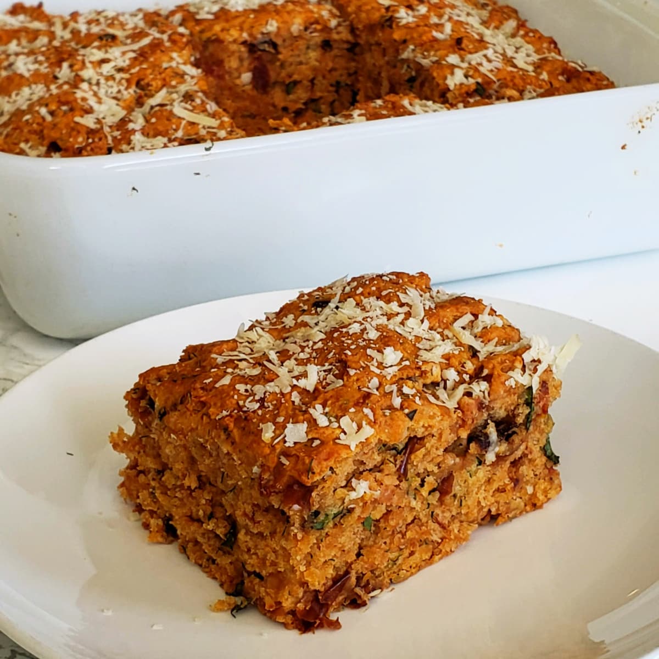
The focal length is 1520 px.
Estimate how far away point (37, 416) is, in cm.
33.5
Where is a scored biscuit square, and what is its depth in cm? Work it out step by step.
Position in the image: (341, 444)
Edges: (127, 500), (559, 381)
Size in the image = √((559 - 127)² + (500 - 381)²) = 448 px
Physical size ≈ 9.0 cm
Distance from the camera = focal length × physical size / size in the image = 1520 × 9.0 / 448 = 30.5 cm
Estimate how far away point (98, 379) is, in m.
0.350
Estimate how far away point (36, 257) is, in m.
0.387
